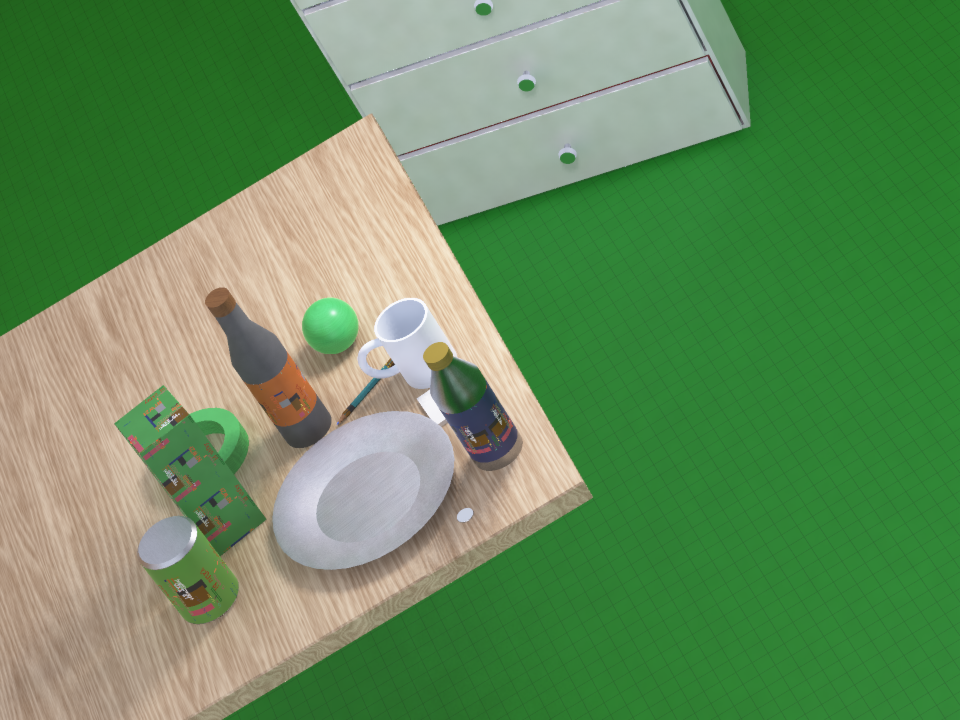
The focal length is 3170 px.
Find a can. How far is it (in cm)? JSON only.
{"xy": [188, 569], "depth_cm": 346.3}
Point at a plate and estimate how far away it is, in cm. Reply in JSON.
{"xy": [363, 490], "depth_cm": 355.6}
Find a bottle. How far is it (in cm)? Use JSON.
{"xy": [270, 374], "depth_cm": 357.0}
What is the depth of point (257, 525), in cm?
359.4
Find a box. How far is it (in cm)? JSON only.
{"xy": [190, 469], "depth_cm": 350.9}
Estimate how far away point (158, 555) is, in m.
3.464
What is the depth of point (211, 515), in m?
3.554
